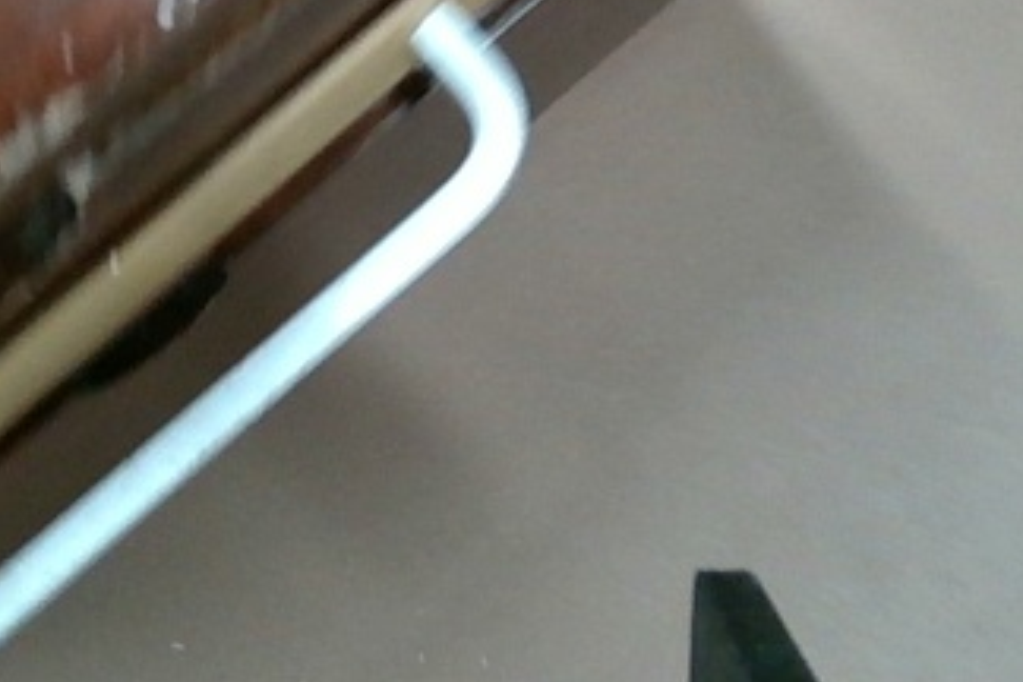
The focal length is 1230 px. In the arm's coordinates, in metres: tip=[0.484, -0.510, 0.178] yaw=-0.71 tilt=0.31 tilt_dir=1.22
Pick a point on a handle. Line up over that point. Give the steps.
Handle: at (301, 348)
Going straight down, the gripper lands at: (448, 523)
Error right in the picture: about -0.010 m
Error up in the picture: about 0.040 m
Picture right, in the arm's axes = (cos(yaw), sin(yaw)) = (cos(-0.71), sin(-0.71)) = (0.758, -0.652)
Picture up, in the arm's axes = (-sin(yaw), cos(yaw)) = (0.652, 0.758)
Move = error right * picture right + error up * picture up = -0.010 * (0.758, -0.652) + 0.040 * (0.652, 0.758) = (0.019, 0.037) m
Goal = tip + move = (0.484, -0.510) + (0.019, 0.037) = (0.503, -0.473) m
Length of the move = sqrt(0.019^2 + 0.037^2) = 0.042 m
Lined up to begin with (within 0.02 m)? 0.042 >= 0.02, so no
